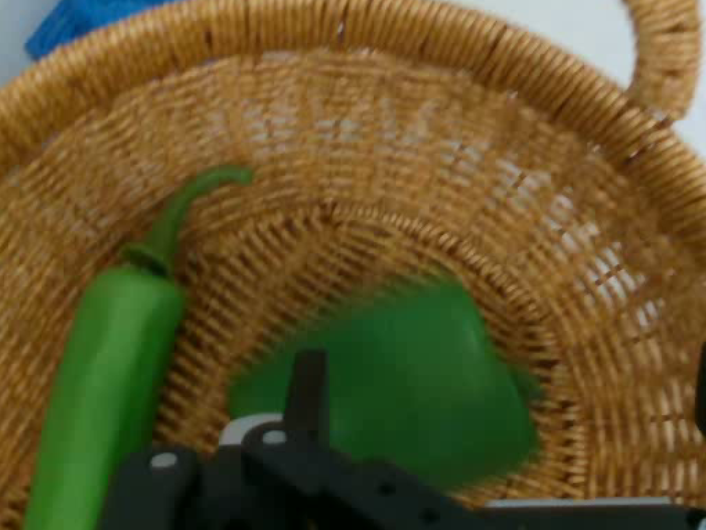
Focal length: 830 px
Q: how far is the pepper seen at column 410, row 386 from the chili seen at column 103, row 400 in real life
Report lengths in m.
A: 0.094
Q: How far off is the pepper seen at column 410, row 386 from whoever took this picture in m?
A: 0.230
Q: What distance is the chili seen at column 103, row 400 from the camera at in m?
A: 0.254
Q: Tell me if the spot at column 247, row 310 is farther away than the spot at column 205, row 7.
A: Yes.
